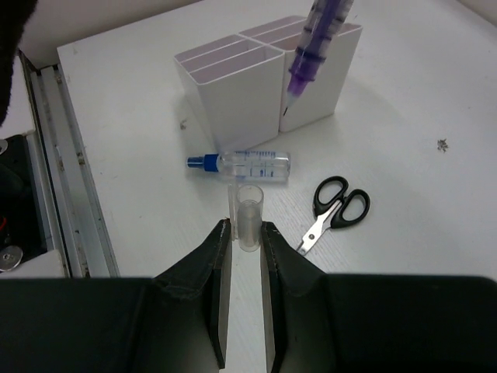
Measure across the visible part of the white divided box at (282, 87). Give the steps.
Actual span ~ 15.9 cm
Edges: (260, 25), (297, 127)
Span in pixels = sqrt((297 - 260)**2 + (127 - 25)**2) = 109 px
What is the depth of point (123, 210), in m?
0.377
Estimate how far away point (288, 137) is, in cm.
42.1
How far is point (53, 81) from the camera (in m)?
0.521
